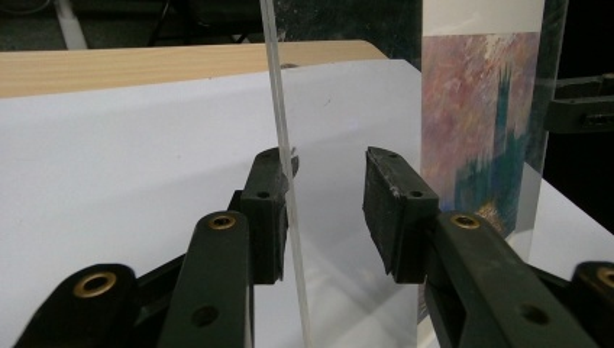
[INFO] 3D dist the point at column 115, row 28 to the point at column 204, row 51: 1.211 m.
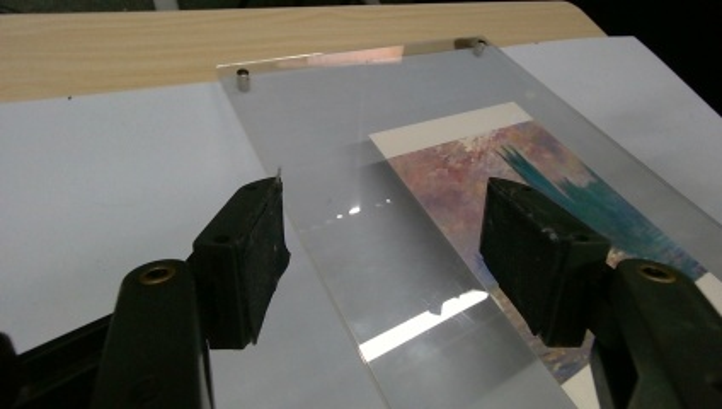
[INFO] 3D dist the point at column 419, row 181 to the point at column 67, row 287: 0.186 m.
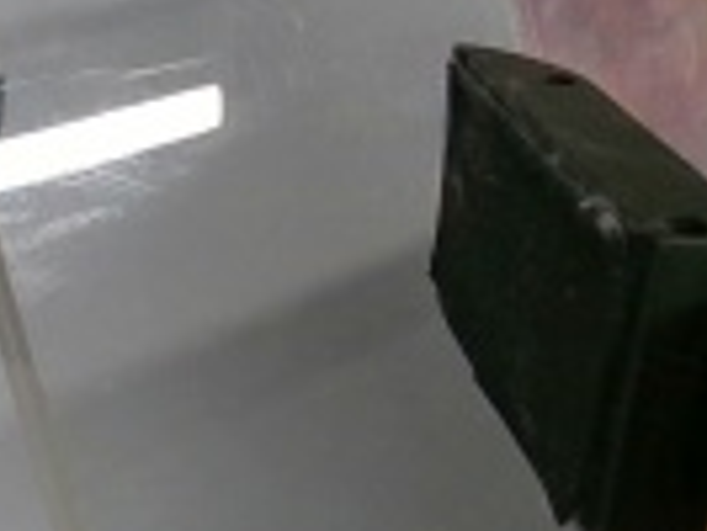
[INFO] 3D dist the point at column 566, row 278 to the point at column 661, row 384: 0.009 m.
